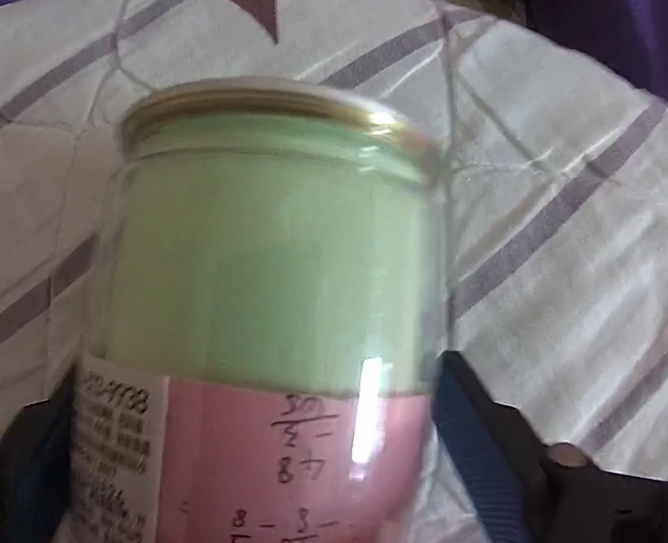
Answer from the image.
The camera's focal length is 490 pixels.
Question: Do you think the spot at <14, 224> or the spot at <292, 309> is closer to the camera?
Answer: The spot at <292, 309>.

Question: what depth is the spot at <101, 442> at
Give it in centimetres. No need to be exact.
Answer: ~6 cm.

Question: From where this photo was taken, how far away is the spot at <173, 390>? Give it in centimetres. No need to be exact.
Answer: ~6 cm.

